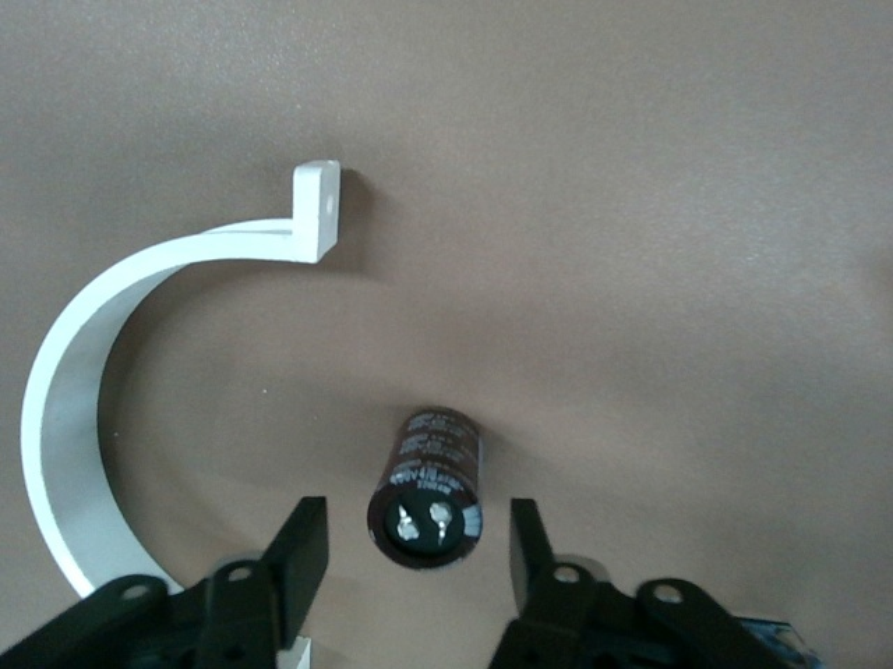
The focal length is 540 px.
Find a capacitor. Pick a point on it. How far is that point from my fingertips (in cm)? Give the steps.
Where the fingertips would meet: pixel (416, 544), depth ≈ 16.4 cm
Capacitor: pixel (426, 521), depth ≈ 13.0 cm
Ahead = object depth - fingertip depth = 13.0 - 16.4 = -3.4 cm
Right of the fingertips ≈ 0.4 cm
Down from the fingertips ≈ -1.8 cm
Total distance = √(ahead² + right² + down²) = √((-3.4)² + 0.4² + (-1.8)²) = 3.9 cm
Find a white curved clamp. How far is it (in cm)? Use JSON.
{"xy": [88, 535], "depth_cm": 17.6}
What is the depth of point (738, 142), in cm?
15.0
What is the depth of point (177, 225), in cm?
16.6
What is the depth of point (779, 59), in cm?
14.4
